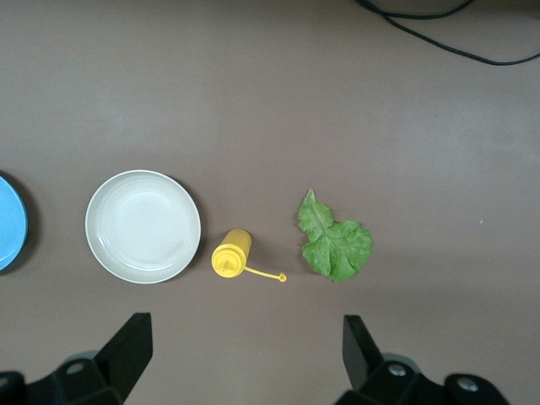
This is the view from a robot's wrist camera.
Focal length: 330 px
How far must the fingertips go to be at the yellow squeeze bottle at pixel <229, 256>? 27.1 cm from the fingertips.
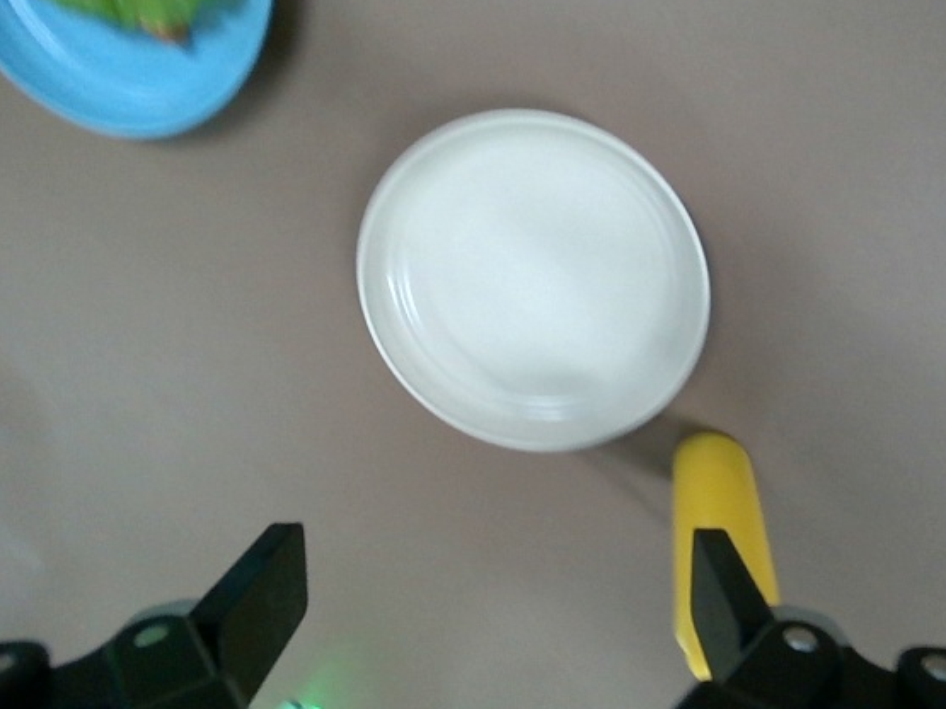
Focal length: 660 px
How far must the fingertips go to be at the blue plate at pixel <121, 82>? 37.1 cm from the fingertips.
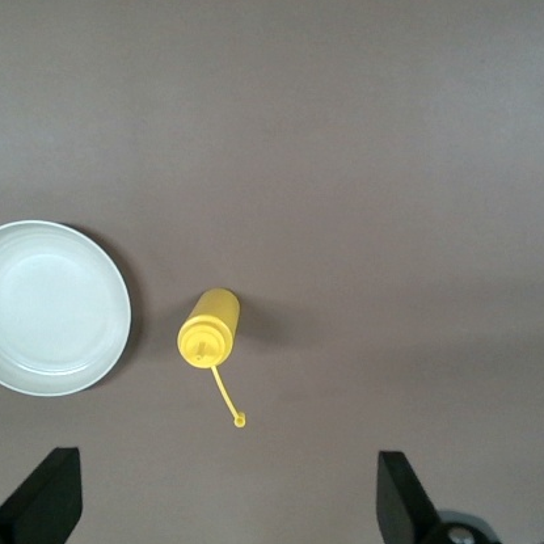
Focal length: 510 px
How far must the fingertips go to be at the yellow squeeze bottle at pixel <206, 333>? 26.9 cm from the fingertips.
